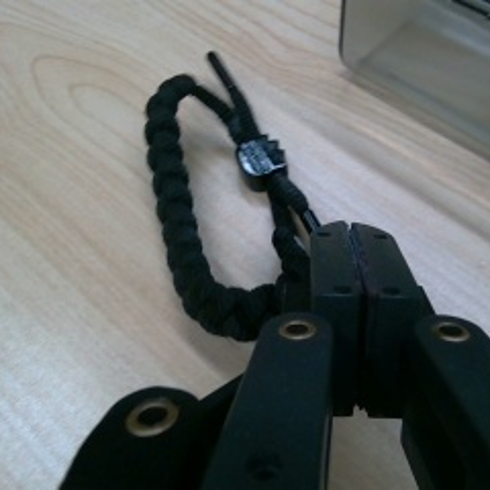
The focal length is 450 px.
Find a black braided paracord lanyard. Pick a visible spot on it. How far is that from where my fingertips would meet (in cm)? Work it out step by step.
Where the fingertips would meet: pixel (346, 270), depth ≈ 11.2 cm
Black braided paracord lanyard: pixel (231, 311), depth ≈ 9.1 cm
Forward = object depth − fingertip depth = 9.1 − 11.2 = -2.1 cm
Right of the fingertips ≈ -2.5 cm
Down from the fingertips ≈ 0.7 cm
Distance = √(forward² + right² + down²) = √((-2.1)² + (-2.5)² + 0.7²) = 3.3 cm
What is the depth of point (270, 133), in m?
0.144
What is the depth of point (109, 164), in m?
0.137
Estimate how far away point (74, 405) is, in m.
0.103
